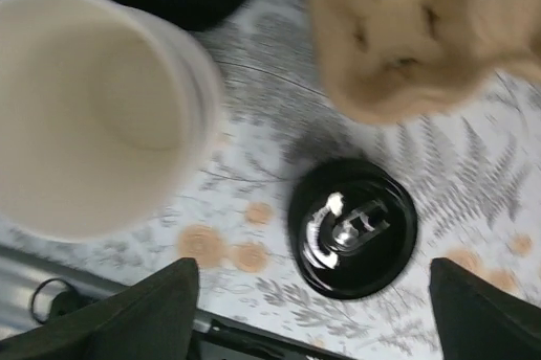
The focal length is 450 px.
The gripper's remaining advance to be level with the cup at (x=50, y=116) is 3in.
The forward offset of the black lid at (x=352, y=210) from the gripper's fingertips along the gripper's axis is 4in.
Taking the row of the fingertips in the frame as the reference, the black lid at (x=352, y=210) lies above it.
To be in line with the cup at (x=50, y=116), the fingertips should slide 5in to the left.
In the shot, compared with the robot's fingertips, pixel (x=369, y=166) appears higher.
